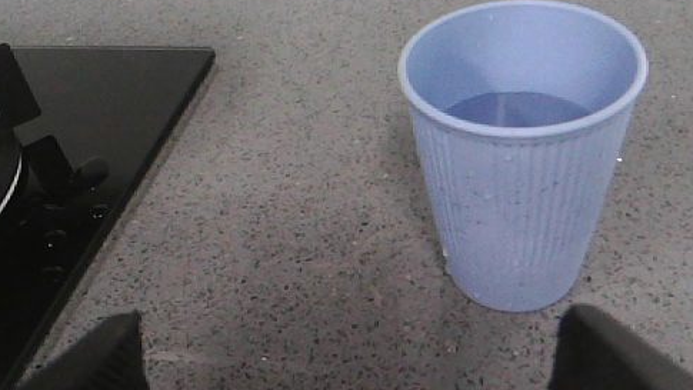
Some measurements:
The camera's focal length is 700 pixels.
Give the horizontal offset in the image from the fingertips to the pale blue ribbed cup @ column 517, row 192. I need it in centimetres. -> Right 5.4 centimetres.
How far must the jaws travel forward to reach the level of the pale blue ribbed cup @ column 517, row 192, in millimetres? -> ~113 millimetres.
